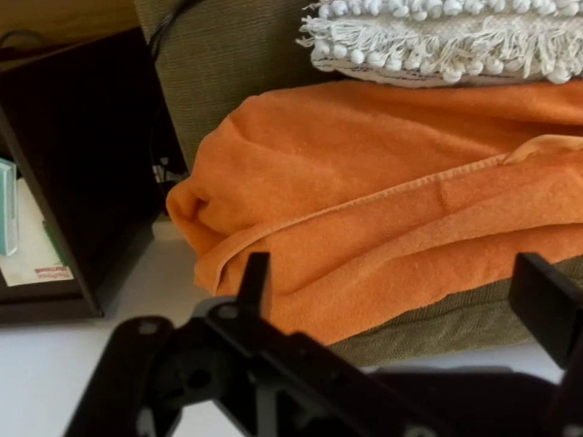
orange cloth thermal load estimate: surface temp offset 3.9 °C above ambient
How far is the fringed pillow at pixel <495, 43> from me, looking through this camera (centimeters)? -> ~39.5 cm.
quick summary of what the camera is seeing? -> An orange towel lies on a greenish-brown upholstered surface next to a white fringed pillow, with a dark open shelf unit to the left and black gripper parts in the foreground.
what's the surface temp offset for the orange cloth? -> 3.9 °C above ambient
